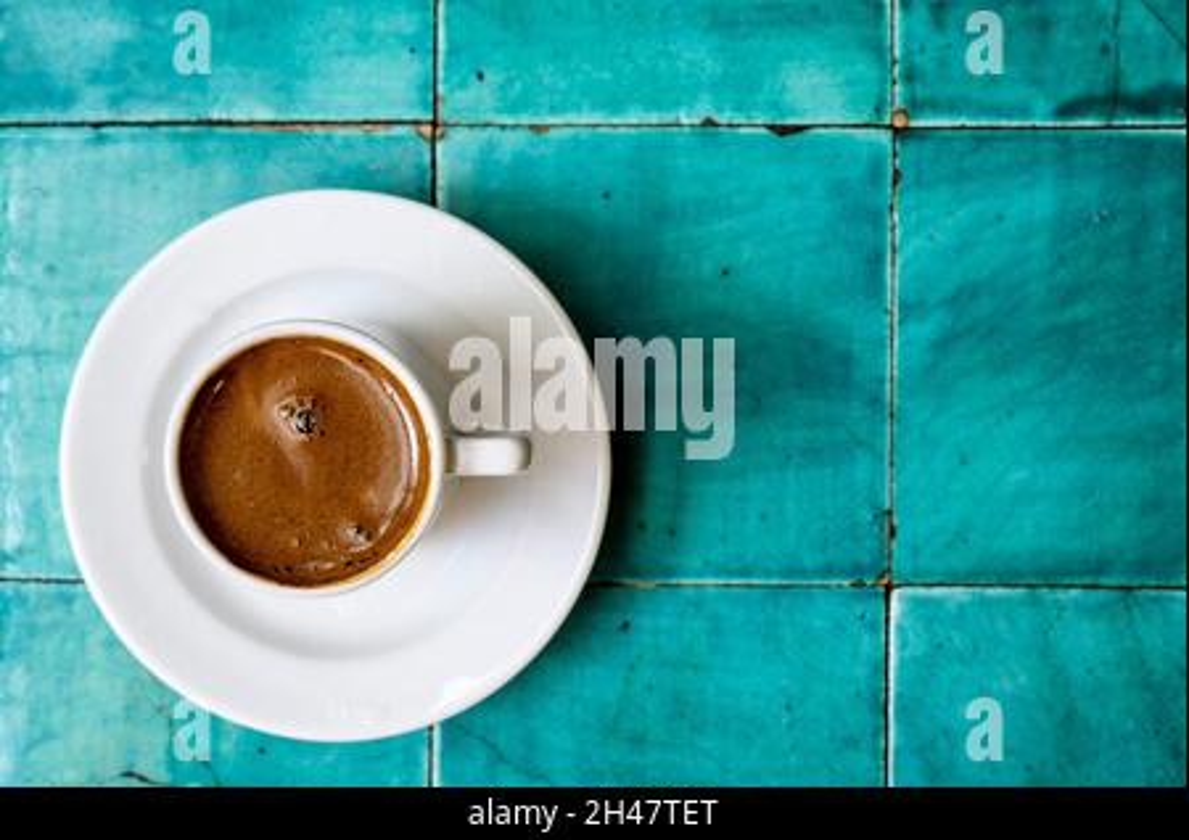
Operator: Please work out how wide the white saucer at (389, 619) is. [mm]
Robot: 119 mm.
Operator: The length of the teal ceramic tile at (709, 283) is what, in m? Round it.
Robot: 0.12 m.
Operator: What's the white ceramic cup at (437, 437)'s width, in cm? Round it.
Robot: 7 cm.
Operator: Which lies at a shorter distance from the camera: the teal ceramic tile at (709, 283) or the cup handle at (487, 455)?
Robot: The cup handle.
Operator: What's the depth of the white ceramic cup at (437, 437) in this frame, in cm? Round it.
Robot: 33 cm.
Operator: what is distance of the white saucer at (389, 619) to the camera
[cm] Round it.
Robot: 37 cm.
